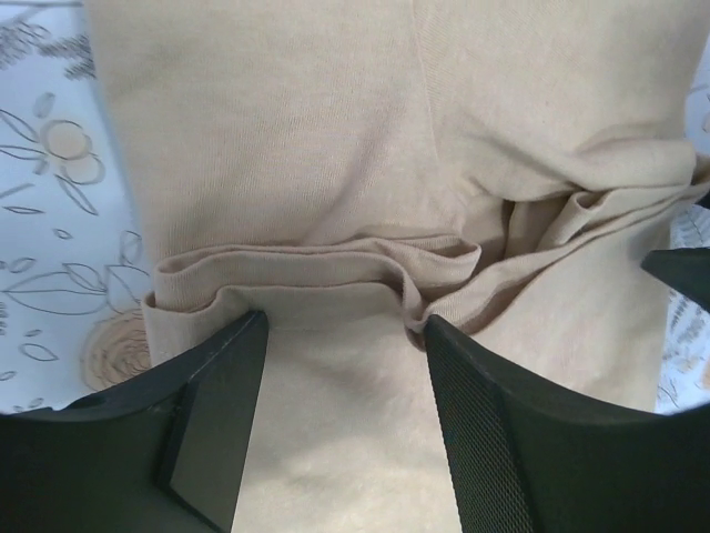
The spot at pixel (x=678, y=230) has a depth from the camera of 8.9 inches.
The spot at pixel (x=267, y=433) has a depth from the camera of 6.6 inches.
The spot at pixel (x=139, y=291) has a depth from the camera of 5.4 inches.
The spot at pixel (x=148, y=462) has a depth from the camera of 2.6 inches.
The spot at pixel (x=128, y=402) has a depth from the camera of 2.9 inches.
